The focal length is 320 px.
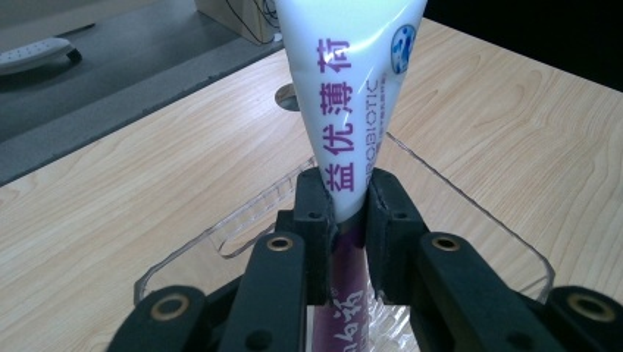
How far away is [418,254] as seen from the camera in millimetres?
73

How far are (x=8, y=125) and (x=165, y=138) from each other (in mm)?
1389

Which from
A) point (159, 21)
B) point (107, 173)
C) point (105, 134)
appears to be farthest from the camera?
point (159, 21)

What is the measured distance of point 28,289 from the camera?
0.211m

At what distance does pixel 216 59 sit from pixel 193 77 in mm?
161

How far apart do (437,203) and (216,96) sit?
243 mm

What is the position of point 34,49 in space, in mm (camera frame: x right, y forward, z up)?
(-1202, 1374, 552)

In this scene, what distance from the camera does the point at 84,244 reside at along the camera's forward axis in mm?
232

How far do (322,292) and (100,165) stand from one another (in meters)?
0.277

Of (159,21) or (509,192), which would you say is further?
(159,21)

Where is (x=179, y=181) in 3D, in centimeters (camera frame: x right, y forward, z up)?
(-11.1, 26.8, -0.4)

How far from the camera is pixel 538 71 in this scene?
362 millimetres

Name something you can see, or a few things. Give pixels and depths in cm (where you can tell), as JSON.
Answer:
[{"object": "clear box", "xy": [469, 213]}, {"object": "toothpaste tube", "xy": [353, 94], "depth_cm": 8.1}]

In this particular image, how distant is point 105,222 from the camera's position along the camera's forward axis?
0.244 m

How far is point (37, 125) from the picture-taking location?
121.7 centimetres

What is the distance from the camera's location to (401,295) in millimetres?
81

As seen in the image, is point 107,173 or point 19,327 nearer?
point 19,327

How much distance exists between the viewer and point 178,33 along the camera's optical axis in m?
1.656
